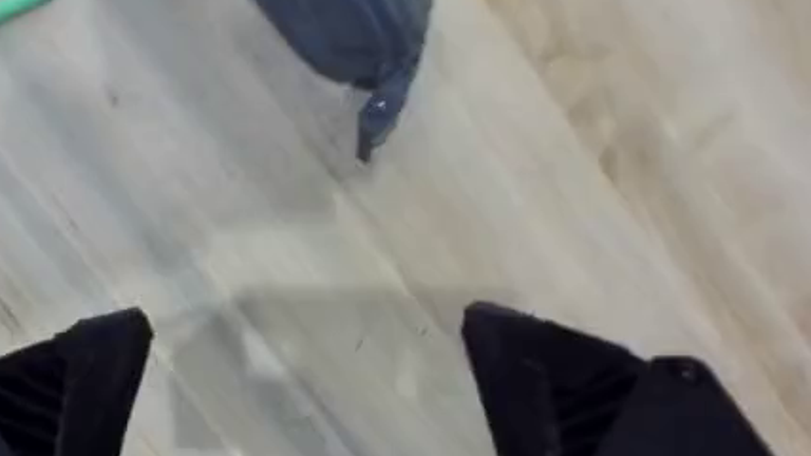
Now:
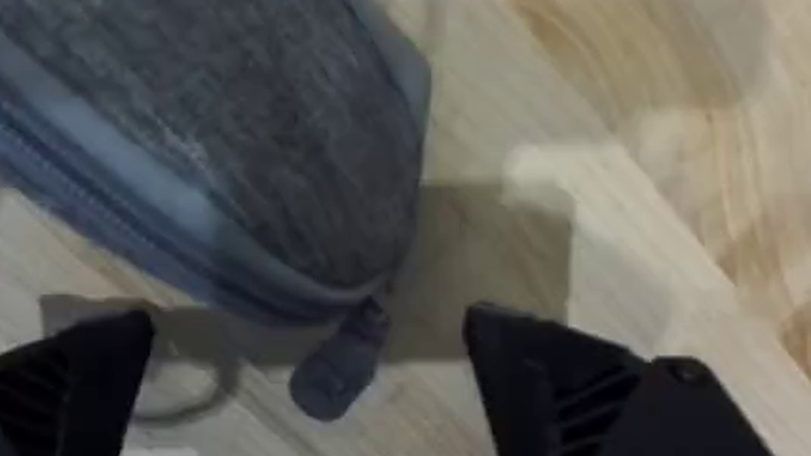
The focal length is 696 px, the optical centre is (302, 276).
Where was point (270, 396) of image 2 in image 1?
[335, 158]
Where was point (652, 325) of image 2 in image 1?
[535, 145]
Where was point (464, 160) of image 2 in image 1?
[446, 44]
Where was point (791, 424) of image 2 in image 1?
[608, 214]
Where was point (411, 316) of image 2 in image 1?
[414, 122]
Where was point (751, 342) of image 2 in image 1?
[585, 162]
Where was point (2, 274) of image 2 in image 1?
[209, 69]
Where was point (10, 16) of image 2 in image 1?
out of view
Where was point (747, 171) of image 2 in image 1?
[579, 70]
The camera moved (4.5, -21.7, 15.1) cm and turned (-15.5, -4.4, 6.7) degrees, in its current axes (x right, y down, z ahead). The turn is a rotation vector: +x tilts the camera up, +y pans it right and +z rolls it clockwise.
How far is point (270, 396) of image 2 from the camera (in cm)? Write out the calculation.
Same point in image 1: (335, 158)
Lens distortion: small
Corrected for the turn = (335, 158) rotated by (15.5, 4.4, -6.7) degrees = (367, -58)
Disparity in y = -58 - 396 = -454 px
Pixels from centre = -58 - 276 = -334 px
Depth = (focal length × move down - pixels from centre × move ahead) / disparity = (696 × (-21.7) - (-334) × 15.1) / (-454) = (-15103.2 - (-5043.4)) / (-454) = -10059.8 / (-454) = 22.2 cm
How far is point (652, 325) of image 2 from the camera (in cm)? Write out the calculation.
Same point in image 1: (535, 145)
Lens distortion: small
Corrected for the turn = (535, 145) rotated by (15.5, 4.4, -6.7) degrees = (593, -108)
Disparity in y = -108 - 325 = -433 px
Pixels from centre = -108 - 276 = -384 px
Depth = (focal length × move down - pixels from centre × move ahead) / disparity = (696 × (-21.7) - (-384) × 15.1) / (-433) = (-15103.2 - (-5798.4)) / (-433) = -9304.8 / (-433) = 21.5 cm
